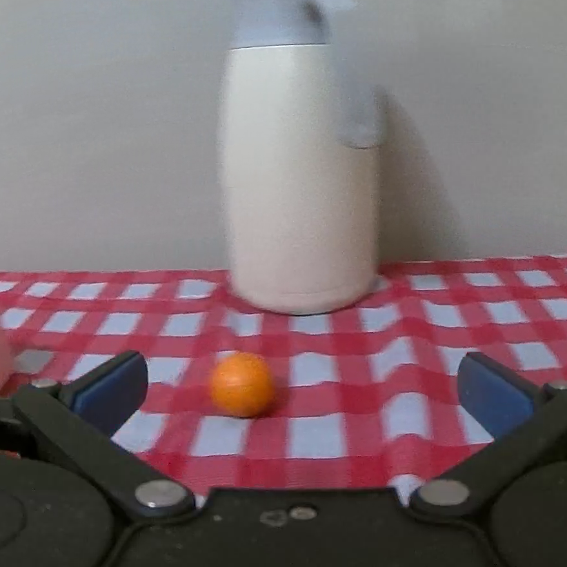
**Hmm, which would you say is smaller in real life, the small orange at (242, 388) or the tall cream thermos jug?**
small orange

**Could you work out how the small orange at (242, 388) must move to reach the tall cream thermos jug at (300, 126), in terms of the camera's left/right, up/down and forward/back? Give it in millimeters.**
right by 32, up by 163, forward by 70

